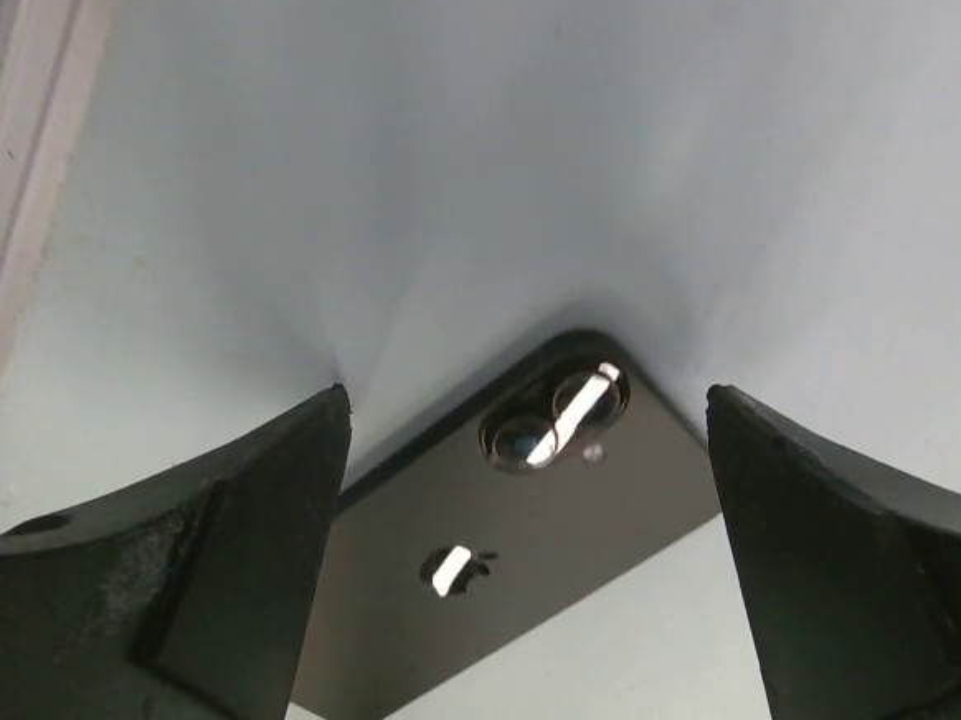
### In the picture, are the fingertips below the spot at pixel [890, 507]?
no

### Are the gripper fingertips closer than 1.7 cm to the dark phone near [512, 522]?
no

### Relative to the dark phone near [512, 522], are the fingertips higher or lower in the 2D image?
higher

